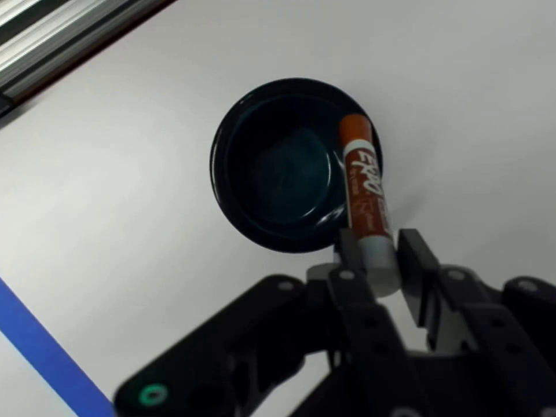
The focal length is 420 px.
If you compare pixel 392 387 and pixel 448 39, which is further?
pixel 448 39

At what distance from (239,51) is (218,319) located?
0.913 ft

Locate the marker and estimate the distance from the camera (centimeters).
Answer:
[366, 185], 19.3 centimeters

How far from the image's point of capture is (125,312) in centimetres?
33.3

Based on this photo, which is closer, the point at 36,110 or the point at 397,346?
the point at 397,346

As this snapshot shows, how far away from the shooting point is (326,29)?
1.135ft

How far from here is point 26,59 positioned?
293 millimetres

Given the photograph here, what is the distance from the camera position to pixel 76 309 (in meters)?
0.329

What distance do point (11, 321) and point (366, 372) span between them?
12.93 inches

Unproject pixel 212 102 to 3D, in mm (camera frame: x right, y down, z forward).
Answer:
(-51, -83, 337)

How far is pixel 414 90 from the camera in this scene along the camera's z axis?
35.6 cm

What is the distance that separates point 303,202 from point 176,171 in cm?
10.2

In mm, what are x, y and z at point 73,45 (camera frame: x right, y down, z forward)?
(-146, -116, 311)

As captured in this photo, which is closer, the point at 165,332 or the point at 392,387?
the point at 392,387

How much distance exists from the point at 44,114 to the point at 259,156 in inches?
6.39

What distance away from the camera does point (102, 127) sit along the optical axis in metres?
0.329

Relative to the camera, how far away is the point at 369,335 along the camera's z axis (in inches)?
3.61

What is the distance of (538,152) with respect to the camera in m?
0.372
